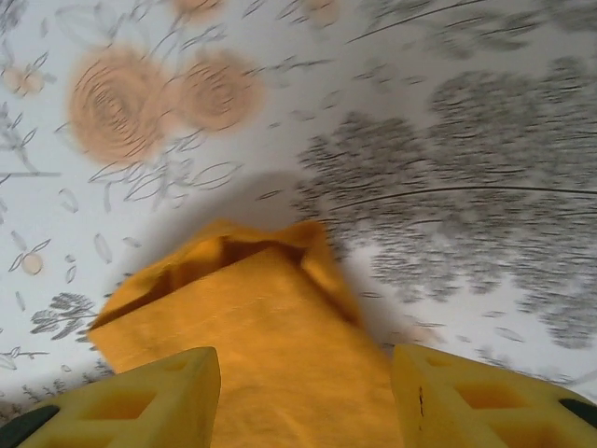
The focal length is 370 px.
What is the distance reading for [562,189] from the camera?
0.416 ft

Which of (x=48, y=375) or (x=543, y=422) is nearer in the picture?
(x=543, y=422)

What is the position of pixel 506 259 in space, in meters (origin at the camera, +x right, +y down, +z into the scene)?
(0.075, 0.013, 0.132)

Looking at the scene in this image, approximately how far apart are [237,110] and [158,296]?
7.7 centimetres

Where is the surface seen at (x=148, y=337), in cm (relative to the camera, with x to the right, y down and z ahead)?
(-5.6, 4.2, 13.3)

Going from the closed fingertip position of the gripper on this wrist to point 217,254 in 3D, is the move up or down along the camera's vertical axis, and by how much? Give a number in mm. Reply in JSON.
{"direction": "up", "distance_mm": 24}

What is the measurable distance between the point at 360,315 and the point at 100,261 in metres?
0.110

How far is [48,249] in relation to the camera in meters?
0.155

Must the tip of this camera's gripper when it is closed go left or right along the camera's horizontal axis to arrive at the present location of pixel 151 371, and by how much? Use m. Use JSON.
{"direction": "left", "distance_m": 0.033}

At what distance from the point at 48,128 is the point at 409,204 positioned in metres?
0.149

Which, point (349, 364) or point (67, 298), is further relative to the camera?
point (67, 298)

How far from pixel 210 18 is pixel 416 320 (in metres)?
0.138

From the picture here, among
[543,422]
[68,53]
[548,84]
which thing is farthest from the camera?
[68,53]

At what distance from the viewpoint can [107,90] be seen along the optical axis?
14.4 centimetres

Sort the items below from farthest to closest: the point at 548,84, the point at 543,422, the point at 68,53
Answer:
1. the point at 68,53
2. the point at 548,84
3. the point at 543,422

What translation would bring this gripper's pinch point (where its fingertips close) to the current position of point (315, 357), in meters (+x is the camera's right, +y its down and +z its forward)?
(0.004, 0.011, 0.034)

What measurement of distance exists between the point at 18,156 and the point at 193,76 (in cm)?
8.4

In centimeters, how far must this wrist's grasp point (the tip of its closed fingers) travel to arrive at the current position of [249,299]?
4.1

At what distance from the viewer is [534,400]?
0.207 ft

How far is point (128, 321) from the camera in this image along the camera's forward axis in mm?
133

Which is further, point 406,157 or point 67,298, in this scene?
point 67,298

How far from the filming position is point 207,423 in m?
0.085

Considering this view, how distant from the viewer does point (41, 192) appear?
153 mm

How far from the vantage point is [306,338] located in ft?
0.415

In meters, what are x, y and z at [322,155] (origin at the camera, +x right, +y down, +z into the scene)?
(0.008, -0.026, 0.136)

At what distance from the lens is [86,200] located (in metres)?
0.151

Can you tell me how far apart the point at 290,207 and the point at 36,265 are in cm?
11.5
